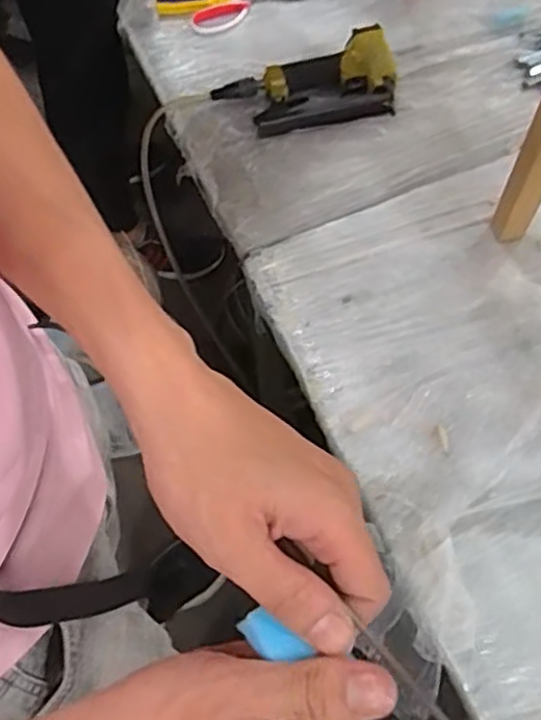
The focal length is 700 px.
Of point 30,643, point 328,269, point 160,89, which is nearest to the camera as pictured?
point 30,643

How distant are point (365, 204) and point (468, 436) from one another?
0.317 m

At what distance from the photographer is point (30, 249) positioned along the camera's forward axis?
0.294 m

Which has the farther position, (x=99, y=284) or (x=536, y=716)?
(x=536, y=716)

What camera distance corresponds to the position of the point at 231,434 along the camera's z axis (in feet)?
0.890

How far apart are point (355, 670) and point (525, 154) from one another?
603mm

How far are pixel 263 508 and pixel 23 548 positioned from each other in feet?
0.704

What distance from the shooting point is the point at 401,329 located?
0.786 m

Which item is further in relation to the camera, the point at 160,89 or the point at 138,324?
the point at 160,89

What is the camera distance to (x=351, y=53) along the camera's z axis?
3.062 ft

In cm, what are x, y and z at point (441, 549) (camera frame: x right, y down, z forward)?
(16.4, 18.2, 67.6)

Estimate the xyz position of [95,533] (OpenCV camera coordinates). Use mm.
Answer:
(-120, 119, 478)

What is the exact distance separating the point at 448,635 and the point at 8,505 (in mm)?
447

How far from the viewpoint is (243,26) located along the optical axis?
101.9 centimetres

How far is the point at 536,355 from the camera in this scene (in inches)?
30.72

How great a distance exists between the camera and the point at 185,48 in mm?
1006

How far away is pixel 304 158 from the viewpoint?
88.7 cm

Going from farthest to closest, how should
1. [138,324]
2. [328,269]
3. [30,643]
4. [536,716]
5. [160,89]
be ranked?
[160,89]
[328,269]
[536,716]
[30,643]
[138,324]

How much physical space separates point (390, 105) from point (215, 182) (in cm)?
24.9

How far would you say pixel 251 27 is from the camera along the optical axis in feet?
3.337

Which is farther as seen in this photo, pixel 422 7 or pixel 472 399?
pixel 422 7

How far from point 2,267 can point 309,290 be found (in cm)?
52.1

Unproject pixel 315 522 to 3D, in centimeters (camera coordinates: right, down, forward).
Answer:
(1.7, 6.2, 26.9)
